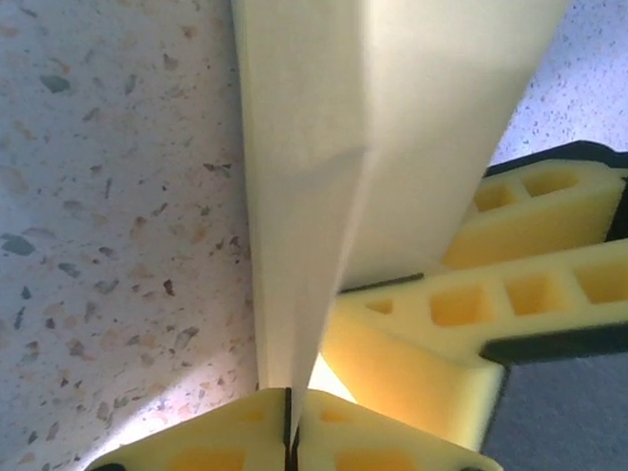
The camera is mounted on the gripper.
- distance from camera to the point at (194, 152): 9.6cm
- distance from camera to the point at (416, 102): 9.8cm
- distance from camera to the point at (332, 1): 8.7cm
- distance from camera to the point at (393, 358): 8.5cm
